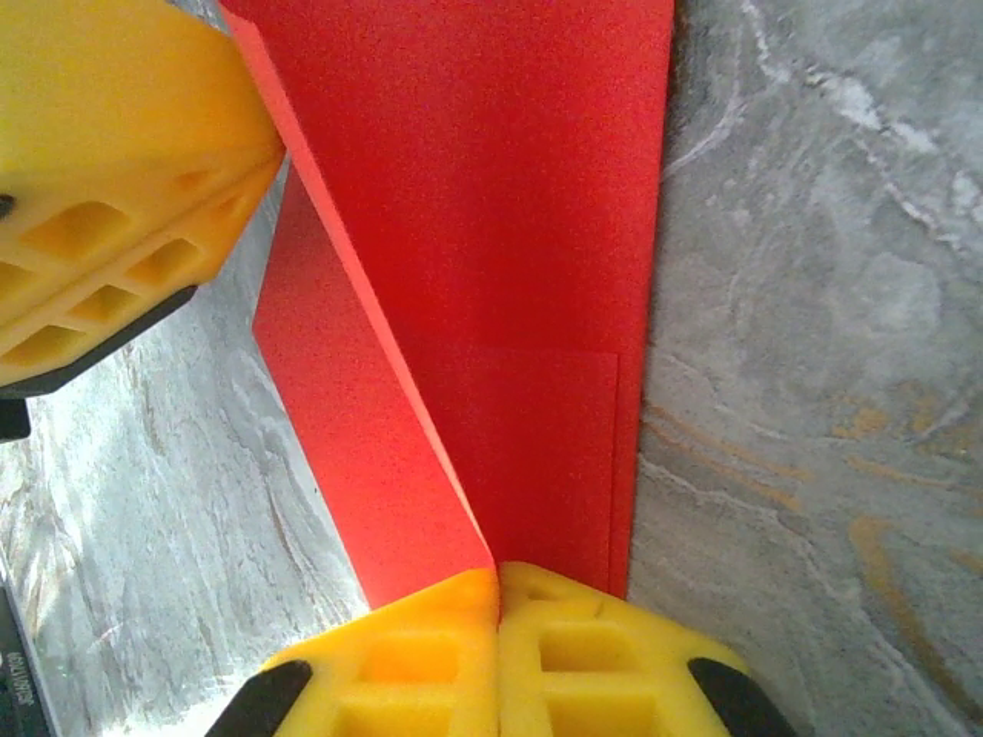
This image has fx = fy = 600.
Please check if the fingers are aligned to the paper @ (522, 215) within 4cm.
Answer: No.
How far forward, along the gripper's axis, is the paper @ (522, 215) from the tips of the jaws?
Answer: About 1.7cm.
